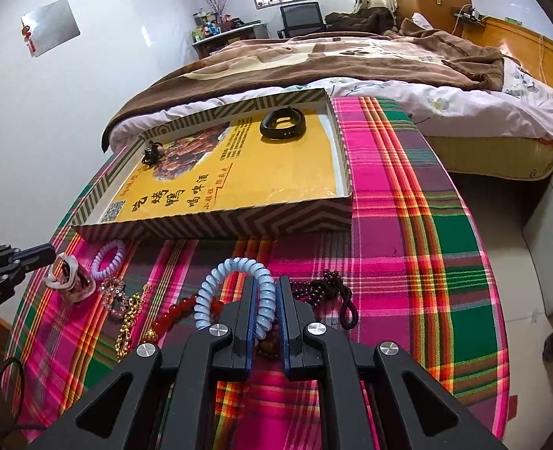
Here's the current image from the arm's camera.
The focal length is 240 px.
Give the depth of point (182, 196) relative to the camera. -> ~9.4 inches.
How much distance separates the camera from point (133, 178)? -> ~12.1 inches.
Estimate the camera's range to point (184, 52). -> ~70.7 inches.
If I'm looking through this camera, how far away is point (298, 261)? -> ~6.5 inches.
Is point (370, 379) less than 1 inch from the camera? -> No.
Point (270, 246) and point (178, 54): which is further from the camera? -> Point (178, 54).
